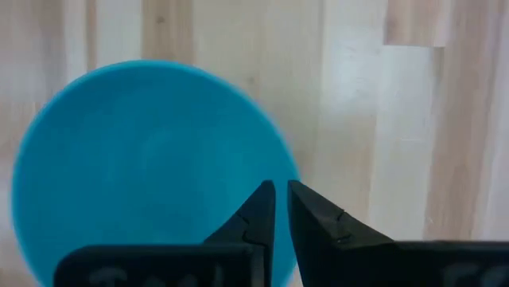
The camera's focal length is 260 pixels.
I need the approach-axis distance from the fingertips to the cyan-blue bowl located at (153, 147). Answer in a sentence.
For the fingertips to be even with the cyan-blue bowl, the arm must advance 0.061 m.
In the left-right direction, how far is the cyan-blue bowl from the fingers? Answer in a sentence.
To be in line with the cyan-blue bowl, the fingertips should slide 0.078 m to the left.
